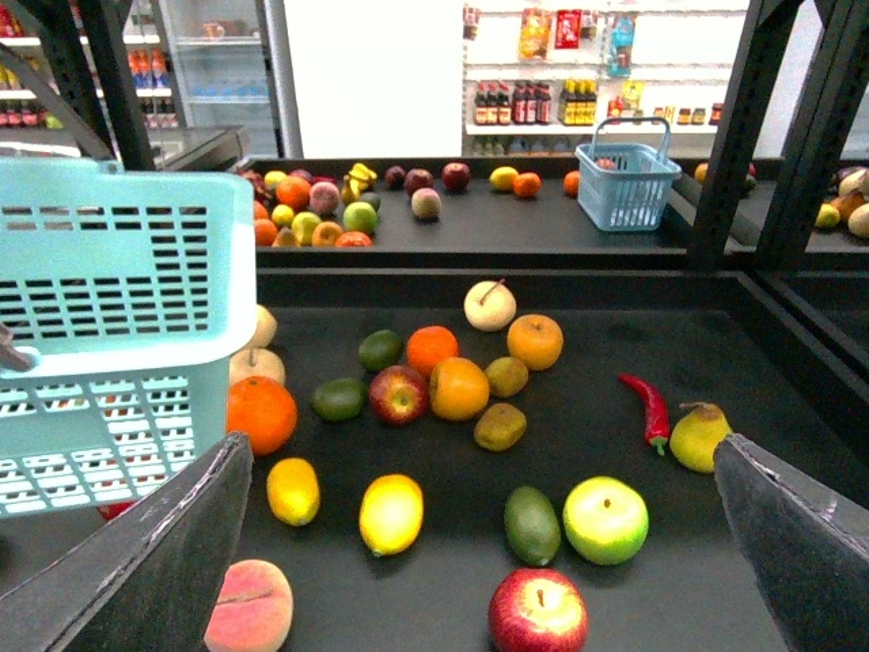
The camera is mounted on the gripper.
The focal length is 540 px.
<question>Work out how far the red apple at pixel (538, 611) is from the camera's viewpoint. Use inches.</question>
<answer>Looks like 18.0 inches.</answer>
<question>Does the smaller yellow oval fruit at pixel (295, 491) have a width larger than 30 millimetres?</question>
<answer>yes</answer>
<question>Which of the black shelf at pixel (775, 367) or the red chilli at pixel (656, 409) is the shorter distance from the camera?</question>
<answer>The red chilli.</answer>
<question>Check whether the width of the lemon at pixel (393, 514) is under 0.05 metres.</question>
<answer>no</answer>
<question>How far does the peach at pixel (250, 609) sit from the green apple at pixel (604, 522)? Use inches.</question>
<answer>I get 13.4 inches.</answer>
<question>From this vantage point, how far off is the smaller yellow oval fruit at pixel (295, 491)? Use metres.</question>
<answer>I'd say 0.585 metres.</answer>
